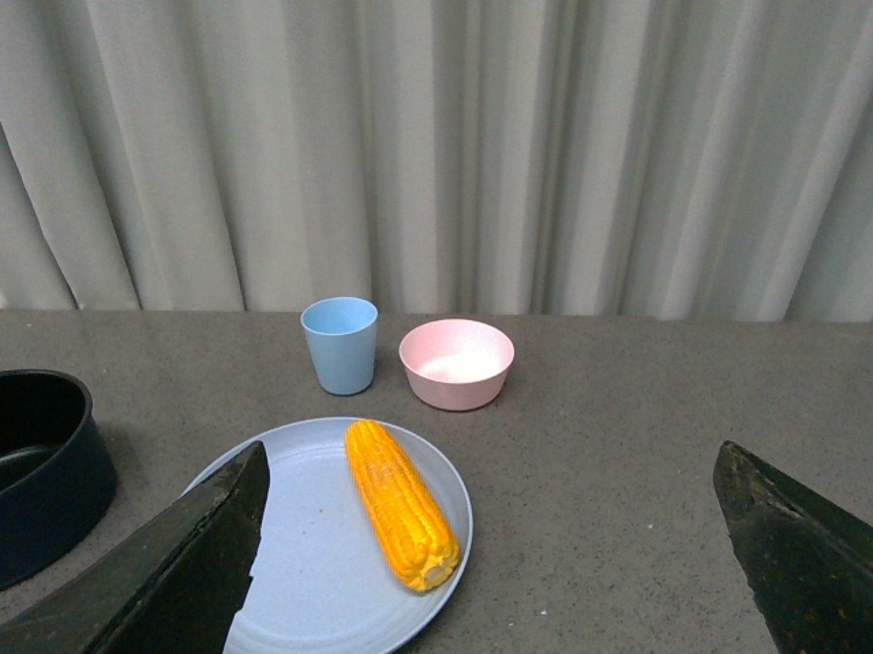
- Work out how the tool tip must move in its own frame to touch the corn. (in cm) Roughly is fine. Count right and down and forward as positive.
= [-3, 23, 18]
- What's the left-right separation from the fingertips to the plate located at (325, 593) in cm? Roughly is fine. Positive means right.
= -9
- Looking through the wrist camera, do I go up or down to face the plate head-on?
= down
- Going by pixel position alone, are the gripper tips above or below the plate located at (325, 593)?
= above
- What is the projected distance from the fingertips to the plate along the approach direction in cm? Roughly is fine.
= 16
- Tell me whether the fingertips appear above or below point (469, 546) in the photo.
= above
